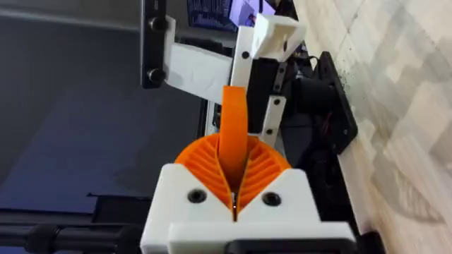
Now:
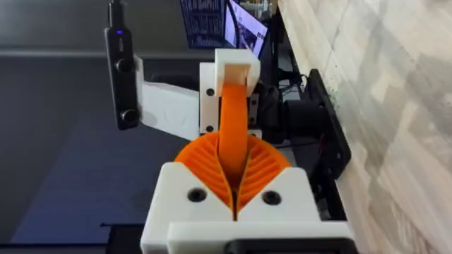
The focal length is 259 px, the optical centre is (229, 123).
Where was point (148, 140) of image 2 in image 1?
[138, 116]
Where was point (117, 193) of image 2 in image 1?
[103, 166]
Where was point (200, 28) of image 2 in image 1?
[202, 6]
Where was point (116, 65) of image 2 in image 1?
[150, 23]
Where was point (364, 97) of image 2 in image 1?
[377, 77]
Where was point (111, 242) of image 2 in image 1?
[98, 212]
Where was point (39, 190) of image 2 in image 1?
[22, 157]
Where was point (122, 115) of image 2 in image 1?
[149, 74]
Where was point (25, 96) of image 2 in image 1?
[9, 59]
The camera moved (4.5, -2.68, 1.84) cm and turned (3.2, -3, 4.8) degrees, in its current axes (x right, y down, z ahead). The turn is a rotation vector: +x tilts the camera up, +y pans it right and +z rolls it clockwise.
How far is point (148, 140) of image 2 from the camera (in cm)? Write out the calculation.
In image 1: (138, 116)
Lens distortion: small
With the camera's turn undone = (138, 116) rotated by (-3.2, 3, -4.8) degrees = (153, 137)
Disparity in x = 153 - 148 = 5 px, too small to triangulate
Depth ~ 281.2 cm
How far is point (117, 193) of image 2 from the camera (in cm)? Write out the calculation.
In image 1: (103, 166)
Lens distortion: small
With the camera's turn undone = (103, 166) rotated by (-3.2, 3, -4.8) degrees = (123, 190)
Disparity in x = 123 - 117 = 6 px, too small to triangulate
Depth ~ 238.8 cm
